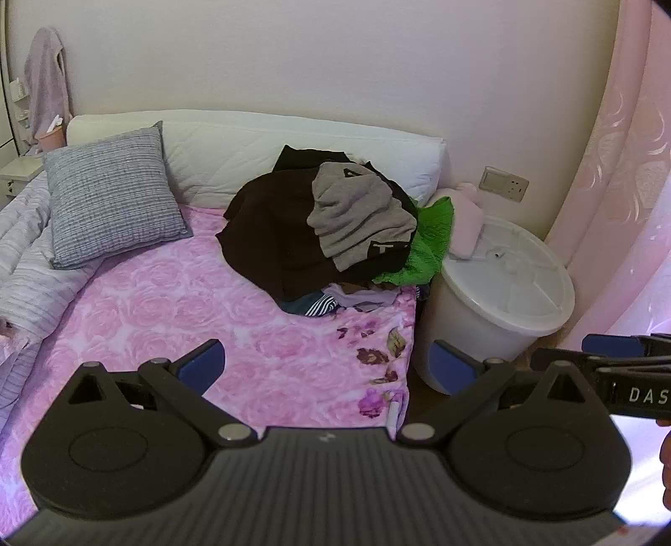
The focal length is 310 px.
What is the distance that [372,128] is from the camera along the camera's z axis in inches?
32.77

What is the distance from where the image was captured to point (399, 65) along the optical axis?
769mm

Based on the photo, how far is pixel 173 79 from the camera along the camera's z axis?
33.53 inches

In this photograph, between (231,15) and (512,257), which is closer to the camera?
(231,15)

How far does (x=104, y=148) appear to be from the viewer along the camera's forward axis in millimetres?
666

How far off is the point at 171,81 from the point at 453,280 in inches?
43.94

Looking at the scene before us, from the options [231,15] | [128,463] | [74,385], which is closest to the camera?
[128,463]

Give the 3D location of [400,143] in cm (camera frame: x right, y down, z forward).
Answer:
(20.1, -35.3, 82.1)

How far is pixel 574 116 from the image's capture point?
71.2cm

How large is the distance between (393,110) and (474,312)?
63.5cm

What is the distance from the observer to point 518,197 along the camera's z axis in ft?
3.21

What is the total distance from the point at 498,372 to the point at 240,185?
86.7 centimetres

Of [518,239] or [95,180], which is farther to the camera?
[518,239]

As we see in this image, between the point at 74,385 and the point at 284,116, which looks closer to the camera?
the point at 74,385

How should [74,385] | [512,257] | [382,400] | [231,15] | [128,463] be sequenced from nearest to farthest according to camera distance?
[128,463] → [74,385] → [382,400] → [231,15] → [512,257]

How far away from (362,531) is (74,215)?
88.7cm

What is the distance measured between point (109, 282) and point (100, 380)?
813 mm

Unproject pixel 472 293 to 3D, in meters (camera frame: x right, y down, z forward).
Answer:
(0.378, 0.064, 0.774)

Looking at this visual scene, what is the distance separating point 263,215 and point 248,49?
1.824 ft

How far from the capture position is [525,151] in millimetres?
856

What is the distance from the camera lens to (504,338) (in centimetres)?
74.9

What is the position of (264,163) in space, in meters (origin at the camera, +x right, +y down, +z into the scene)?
(-0.174, -0.288, 0.816)

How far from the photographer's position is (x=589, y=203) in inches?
28.40
